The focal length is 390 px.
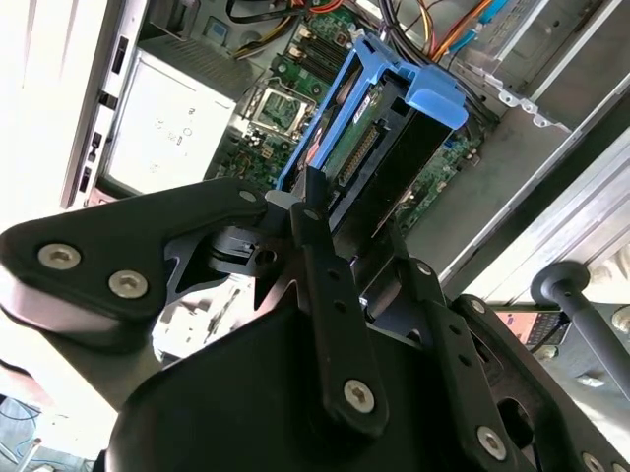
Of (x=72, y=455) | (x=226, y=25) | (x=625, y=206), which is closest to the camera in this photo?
(x=226, y=25)

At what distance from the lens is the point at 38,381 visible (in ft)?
0.227

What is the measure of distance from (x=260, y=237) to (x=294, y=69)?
1.159 ft

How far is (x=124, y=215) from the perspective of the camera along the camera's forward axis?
3.22 inches

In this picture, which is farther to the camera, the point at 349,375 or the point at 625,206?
the point at 625,206

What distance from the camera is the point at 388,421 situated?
0.064 meters

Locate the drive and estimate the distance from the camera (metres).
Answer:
[379,133], 0.126 metres

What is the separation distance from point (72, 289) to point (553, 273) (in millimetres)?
624

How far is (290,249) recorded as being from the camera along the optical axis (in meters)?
0.104

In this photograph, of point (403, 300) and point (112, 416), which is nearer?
point (112, 416)

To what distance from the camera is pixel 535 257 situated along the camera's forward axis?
54.7 cm

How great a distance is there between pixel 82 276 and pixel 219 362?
0.027 m

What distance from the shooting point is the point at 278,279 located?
10.5 cm

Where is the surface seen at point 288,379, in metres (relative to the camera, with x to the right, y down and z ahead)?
(-0.004, 0.026, 0.070)

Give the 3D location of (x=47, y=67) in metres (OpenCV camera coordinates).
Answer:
(-0.191, -0.119, 0.276)

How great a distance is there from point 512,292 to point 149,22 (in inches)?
22.35

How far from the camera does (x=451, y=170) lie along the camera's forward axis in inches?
18.37

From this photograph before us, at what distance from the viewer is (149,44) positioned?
294 mm
